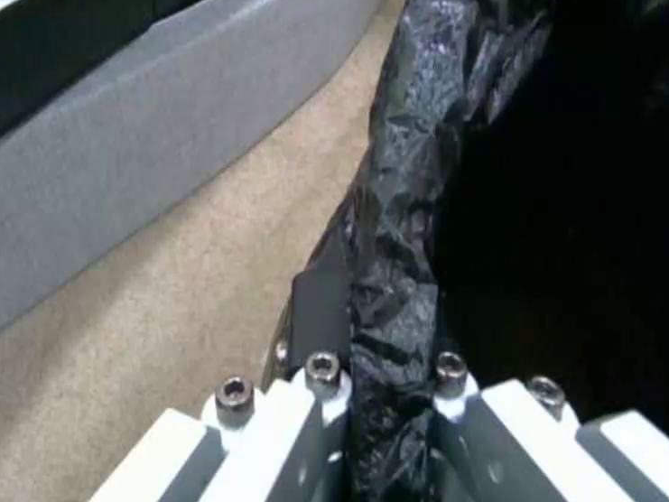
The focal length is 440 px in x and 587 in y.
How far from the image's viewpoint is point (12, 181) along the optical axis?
417 millimetres

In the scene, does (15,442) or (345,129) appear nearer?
(15,442)

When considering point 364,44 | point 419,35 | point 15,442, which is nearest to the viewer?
point 419,35

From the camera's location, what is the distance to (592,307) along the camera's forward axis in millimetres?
231

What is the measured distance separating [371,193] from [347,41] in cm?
76.4

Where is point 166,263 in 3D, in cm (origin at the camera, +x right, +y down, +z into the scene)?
(-22.0, 1.2, 57.0)

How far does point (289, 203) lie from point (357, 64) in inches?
12.34

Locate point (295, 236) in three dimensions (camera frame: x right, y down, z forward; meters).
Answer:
(-0.055, -0.015, 0.621)

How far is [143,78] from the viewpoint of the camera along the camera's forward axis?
1.601 ft

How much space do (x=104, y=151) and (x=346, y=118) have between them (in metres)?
0.403

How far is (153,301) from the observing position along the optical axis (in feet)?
1.764

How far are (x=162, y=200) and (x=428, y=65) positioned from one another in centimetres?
54.1

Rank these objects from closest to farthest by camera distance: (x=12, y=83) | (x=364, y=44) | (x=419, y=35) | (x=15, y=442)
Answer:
(x=419, y=35)
(x=12, y=83)
(x=15, y=442)
(x=364, y=44)

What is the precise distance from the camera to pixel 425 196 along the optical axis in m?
0.111

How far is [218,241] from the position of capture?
59.9 cm

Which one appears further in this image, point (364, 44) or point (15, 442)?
point (364, 44)

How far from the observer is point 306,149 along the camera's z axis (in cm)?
71.4

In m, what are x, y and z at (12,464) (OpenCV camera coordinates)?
(-0.322, 0.160, 0.420)

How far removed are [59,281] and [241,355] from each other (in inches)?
9.18

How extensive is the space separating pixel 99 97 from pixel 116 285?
0.587ft

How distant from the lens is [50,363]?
0.479m

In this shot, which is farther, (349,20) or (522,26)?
(349,20)

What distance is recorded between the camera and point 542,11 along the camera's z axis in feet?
0.484
